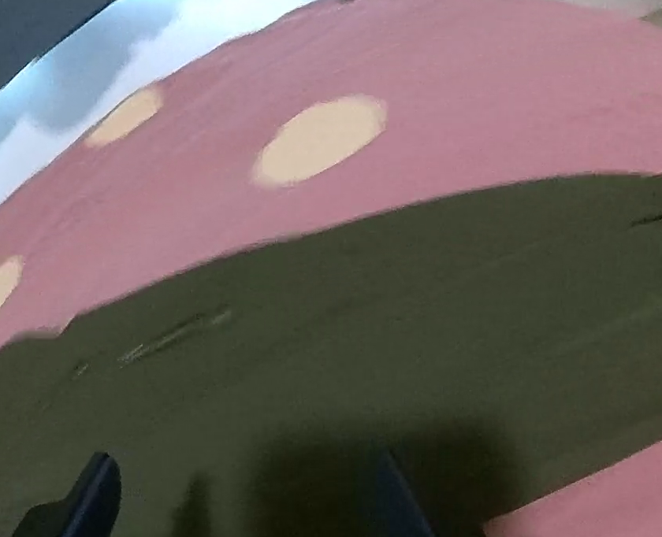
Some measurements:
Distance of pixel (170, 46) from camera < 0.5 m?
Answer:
no
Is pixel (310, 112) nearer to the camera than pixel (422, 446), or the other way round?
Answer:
Should be pixel (422, 446).
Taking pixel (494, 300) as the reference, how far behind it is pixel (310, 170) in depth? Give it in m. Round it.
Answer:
Approximately 0.12 m.
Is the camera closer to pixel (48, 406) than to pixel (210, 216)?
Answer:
yes
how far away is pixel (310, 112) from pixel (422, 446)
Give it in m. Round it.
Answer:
About 0.29 m.
